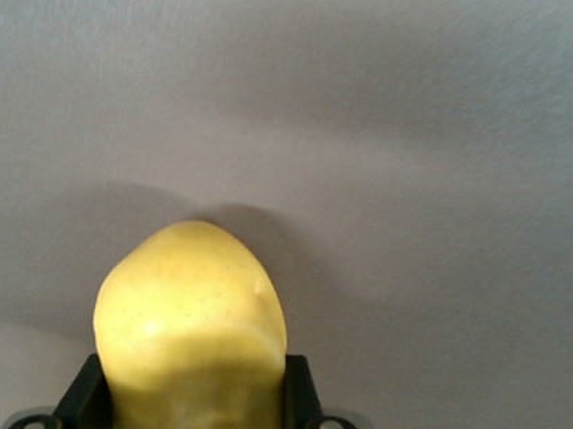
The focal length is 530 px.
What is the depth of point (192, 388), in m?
0.135
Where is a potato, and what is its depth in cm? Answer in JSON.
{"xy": [188, 316], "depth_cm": 13.4}
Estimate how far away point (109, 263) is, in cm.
18.3
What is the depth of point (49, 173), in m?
0.175
